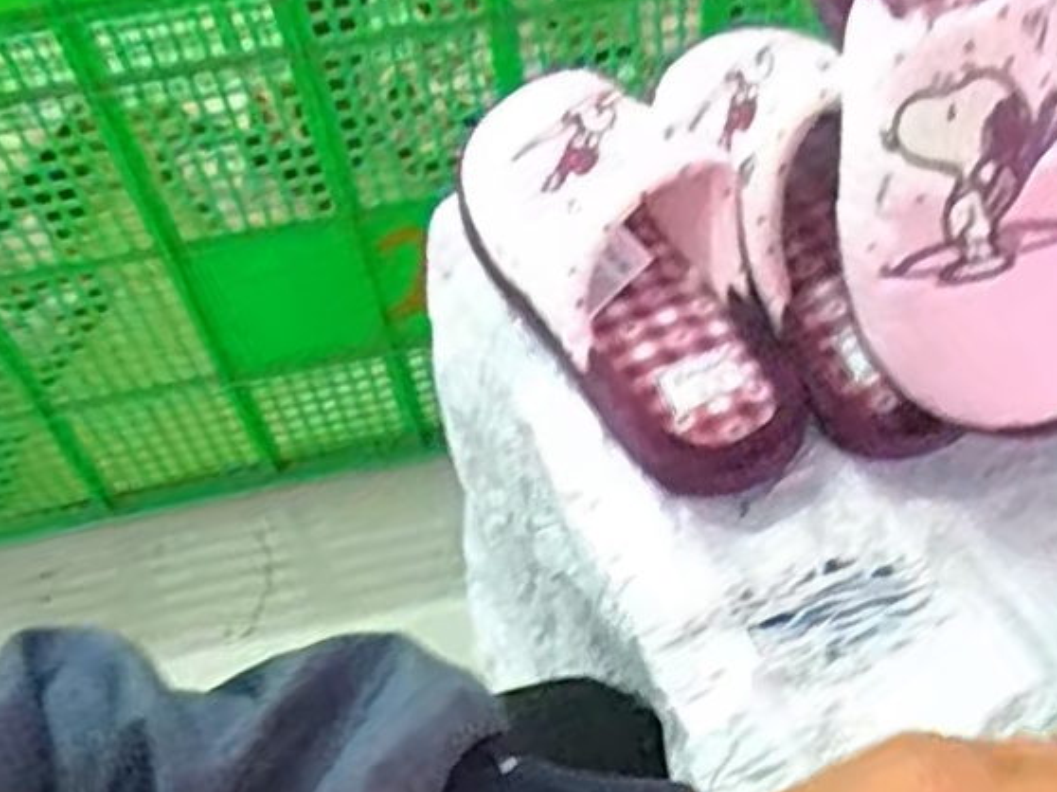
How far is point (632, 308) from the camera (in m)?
0.49
